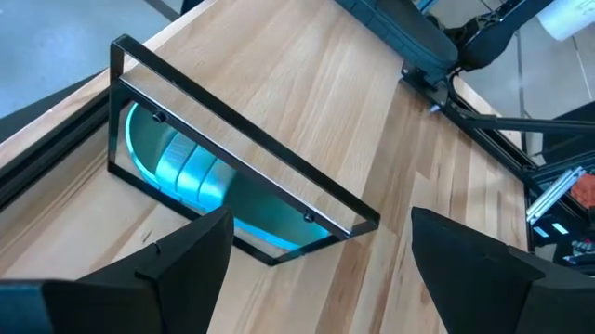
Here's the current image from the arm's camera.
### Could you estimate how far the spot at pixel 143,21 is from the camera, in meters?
1.396 meters.

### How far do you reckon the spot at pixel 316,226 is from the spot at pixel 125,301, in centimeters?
27.1 centimeters.

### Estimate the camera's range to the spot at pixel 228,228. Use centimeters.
9.7 centimeters.

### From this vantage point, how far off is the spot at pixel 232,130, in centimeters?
22.0 centimeters.

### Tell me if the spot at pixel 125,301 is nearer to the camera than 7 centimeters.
Yep.

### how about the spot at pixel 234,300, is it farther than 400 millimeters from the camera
Nope.

